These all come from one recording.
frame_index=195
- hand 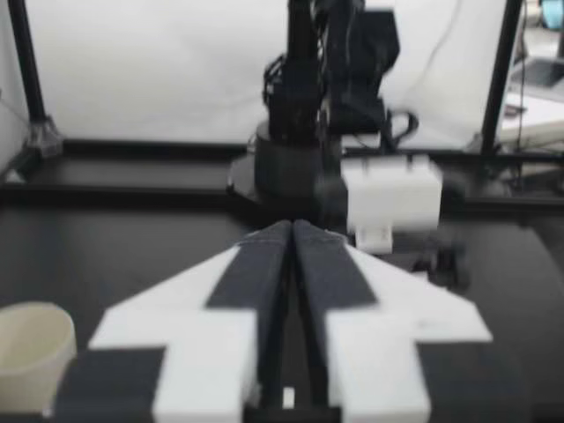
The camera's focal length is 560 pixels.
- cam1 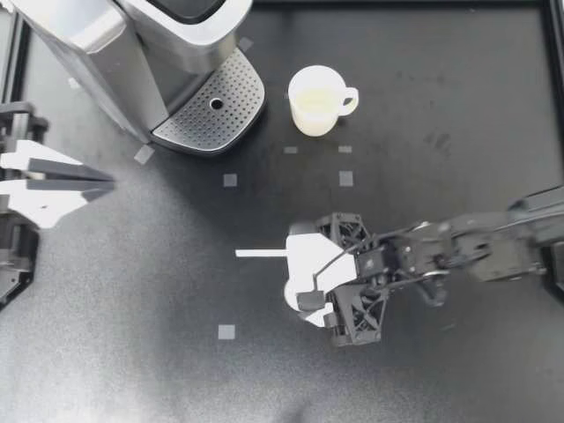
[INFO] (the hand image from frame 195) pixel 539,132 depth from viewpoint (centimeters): 104
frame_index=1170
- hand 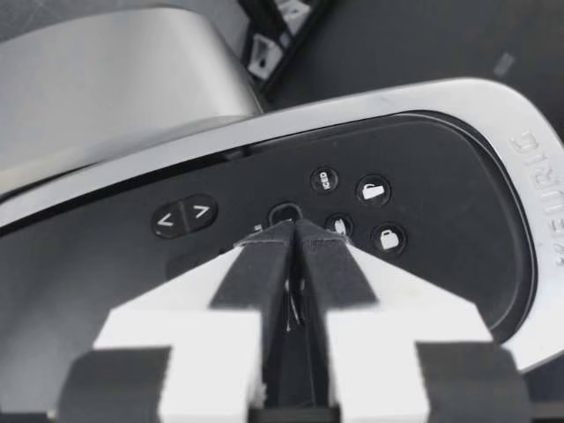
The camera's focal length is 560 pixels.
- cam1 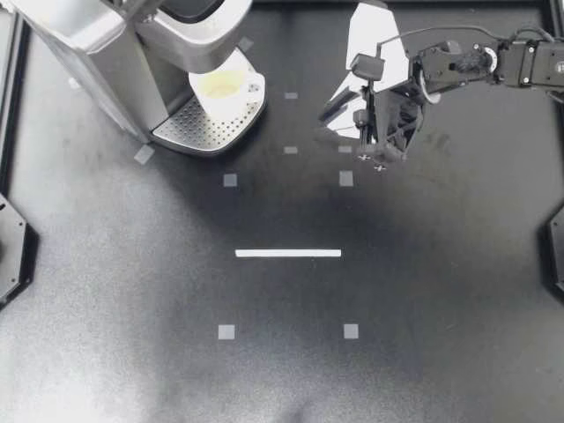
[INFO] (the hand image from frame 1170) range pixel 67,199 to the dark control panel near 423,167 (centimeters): 11
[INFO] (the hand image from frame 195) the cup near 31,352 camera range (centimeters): 46
